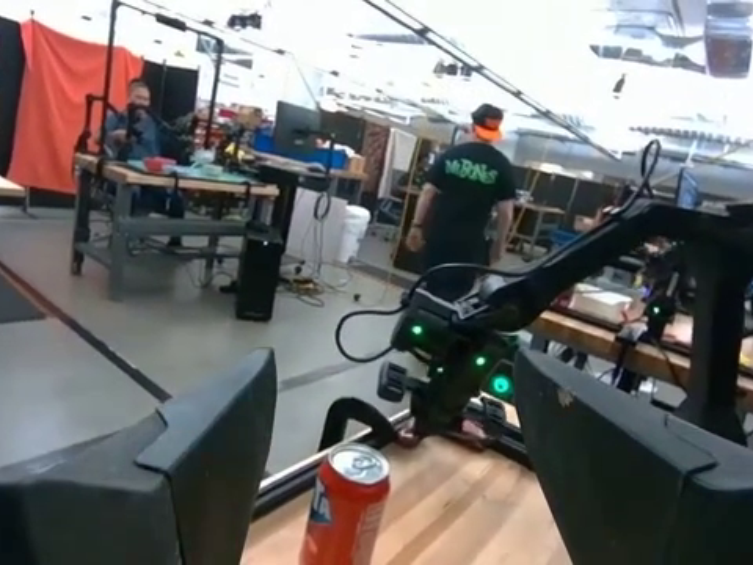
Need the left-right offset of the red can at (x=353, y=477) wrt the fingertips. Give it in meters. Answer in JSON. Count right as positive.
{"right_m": -0.012}

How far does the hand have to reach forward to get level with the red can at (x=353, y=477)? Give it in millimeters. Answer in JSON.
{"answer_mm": 256}

